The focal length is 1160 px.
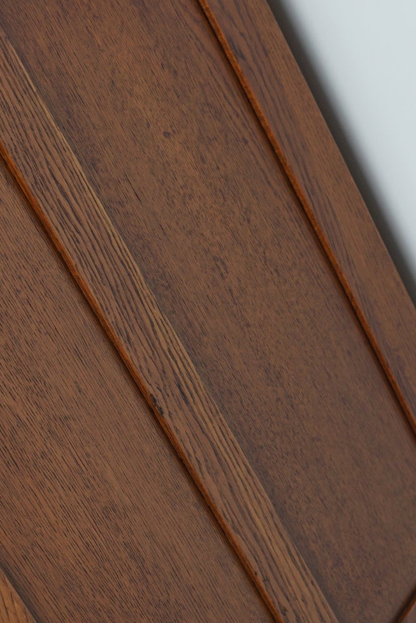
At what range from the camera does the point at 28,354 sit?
2.76 ft

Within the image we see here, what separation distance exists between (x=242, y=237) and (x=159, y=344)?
146 mm

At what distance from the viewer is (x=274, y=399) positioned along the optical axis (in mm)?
1033

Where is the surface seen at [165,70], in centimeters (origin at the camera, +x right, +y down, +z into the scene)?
(-4, -20, 98)

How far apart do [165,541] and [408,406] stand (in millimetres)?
341

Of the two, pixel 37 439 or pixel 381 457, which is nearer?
pixel 37 439

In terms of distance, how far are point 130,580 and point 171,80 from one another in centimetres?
41

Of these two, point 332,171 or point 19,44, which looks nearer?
point 19,44

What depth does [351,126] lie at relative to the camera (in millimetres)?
1177

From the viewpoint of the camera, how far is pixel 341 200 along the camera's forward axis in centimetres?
112

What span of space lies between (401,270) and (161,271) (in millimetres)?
375

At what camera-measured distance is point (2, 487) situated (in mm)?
815

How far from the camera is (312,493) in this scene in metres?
1.05

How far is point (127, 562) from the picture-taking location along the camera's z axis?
0.89 m

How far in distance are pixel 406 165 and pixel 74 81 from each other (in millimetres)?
398

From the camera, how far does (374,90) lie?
3.76 ft

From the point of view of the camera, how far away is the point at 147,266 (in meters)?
0.95

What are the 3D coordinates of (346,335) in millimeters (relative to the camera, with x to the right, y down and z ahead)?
(131, 23, 1119)

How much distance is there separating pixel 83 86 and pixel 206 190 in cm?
15

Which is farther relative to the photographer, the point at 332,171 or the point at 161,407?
the point at 332,171

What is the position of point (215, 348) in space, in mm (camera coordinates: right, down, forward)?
(6, 31, 990)
